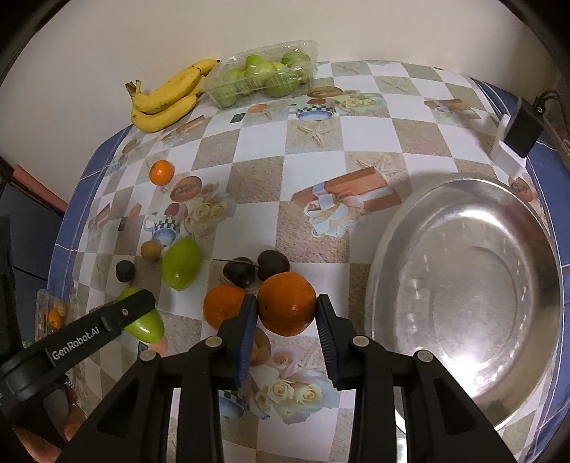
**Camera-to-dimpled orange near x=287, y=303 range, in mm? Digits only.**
109

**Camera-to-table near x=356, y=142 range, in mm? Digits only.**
215

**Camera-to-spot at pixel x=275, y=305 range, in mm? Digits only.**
110

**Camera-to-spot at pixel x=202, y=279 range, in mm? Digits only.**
208

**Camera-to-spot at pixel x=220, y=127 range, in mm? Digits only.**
286

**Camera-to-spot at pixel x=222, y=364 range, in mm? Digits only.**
70

